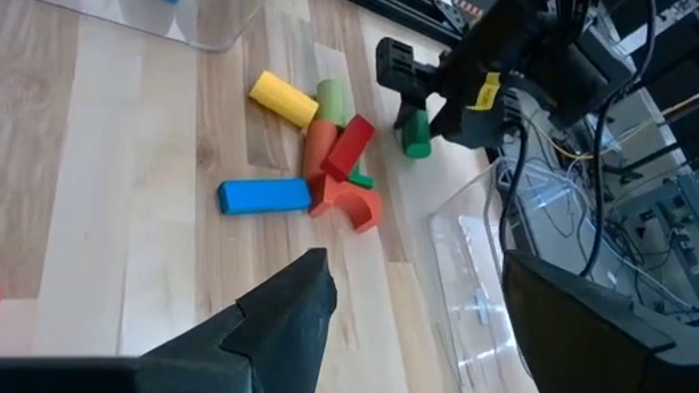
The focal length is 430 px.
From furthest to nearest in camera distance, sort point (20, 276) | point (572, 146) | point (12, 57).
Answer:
point (572, 146) → point (12, 57) → point (20, 276)

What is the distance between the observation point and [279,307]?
75mm

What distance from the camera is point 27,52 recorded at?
324mm

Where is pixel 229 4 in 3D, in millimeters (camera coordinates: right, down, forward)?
(-124, -199, 458)

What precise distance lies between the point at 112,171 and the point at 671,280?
2.777 metres

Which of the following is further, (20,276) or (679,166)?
(679,166)

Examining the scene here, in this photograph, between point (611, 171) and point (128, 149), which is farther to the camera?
point (611, 171)

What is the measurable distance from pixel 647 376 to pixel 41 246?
31.7 cm

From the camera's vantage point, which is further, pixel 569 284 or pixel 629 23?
pixel 629 23

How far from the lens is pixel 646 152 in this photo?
2548 mm

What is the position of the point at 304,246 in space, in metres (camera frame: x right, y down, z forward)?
(-0.037, 0.043, 0.379)

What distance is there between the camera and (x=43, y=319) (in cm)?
26.1

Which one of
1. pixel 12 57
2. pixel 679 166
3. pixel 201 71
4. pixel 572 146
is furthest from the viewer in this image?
pixel 572 146

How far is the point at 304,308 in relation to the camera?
0.081 meters

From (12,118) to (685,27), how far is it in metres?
3.165

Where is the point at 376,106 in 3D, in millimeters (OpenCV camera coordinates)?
(34, -108, 521)

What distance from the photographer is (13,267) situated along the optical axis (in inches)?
10.41

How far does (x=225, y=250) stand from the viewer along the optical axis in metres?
0.339

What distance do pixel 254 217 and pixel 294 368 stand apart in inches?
11.67

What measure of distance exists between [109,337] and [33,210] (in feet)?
0.304

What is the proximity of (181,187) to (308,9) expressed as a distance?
0.301 metres

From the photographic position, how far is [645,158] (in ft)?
8.375

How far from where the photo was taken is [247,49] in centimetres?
44.5
